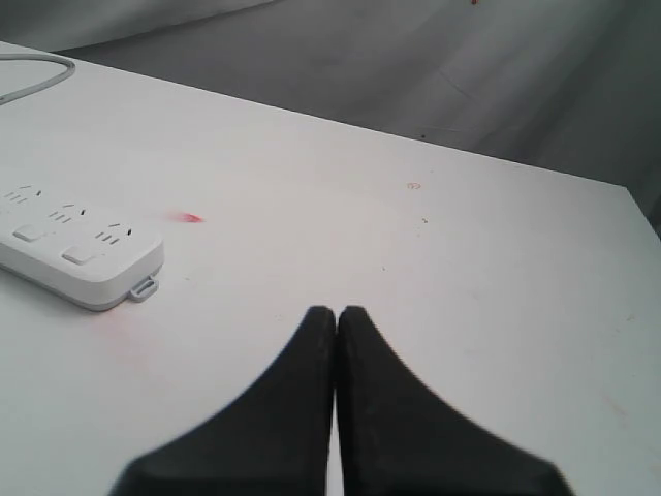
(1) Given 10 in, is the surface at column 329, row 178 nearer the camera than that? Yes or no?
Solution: no
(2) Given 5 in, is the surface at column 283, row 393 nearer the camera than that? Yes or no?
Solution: yes
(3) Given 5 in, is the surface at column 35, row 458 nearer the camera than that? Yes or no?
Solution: no
